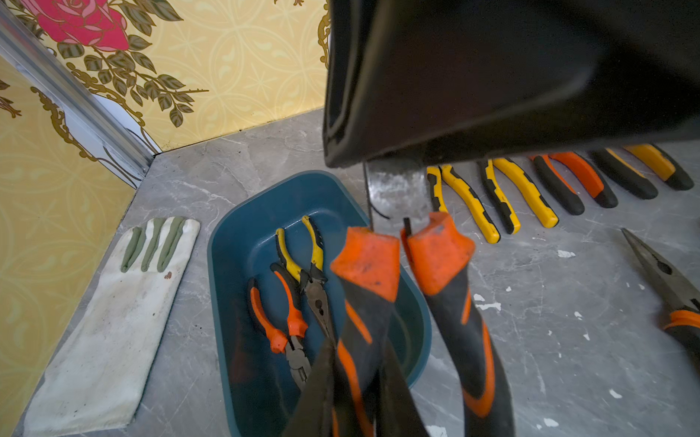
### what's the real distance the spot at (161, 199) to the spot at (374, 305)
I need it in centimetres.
52.3 cm.

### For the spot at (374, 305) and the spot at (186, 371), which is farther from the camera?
The spot at (186, 371).

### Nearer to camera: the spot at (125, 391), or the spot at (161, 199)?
The spot at (125, 391).

